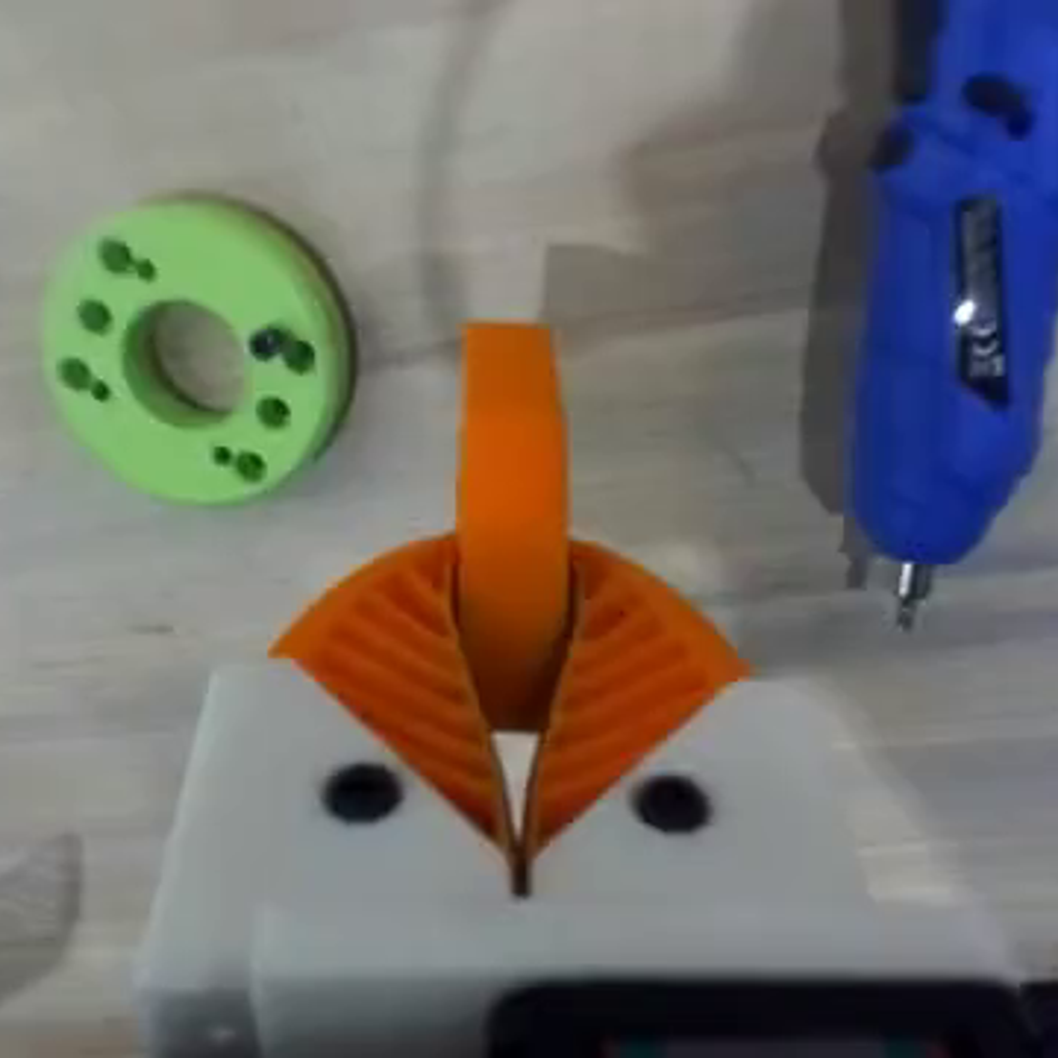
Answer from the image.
From the camera, how far is the screwdriver at [991, 145], in millimetres? -> 243
I'm wondering whether the green disc at [195, 251] is less wide than 200 millimeters. Reply YES or NO. -> YES
Determine the distance from the screwdriver at [991, 145] to the green disc at [195, 251]. (Unit: millimetres) -> 203
Need depth of the green disc at [195, 251] from the camera. (Unit: millimetres) -> 298
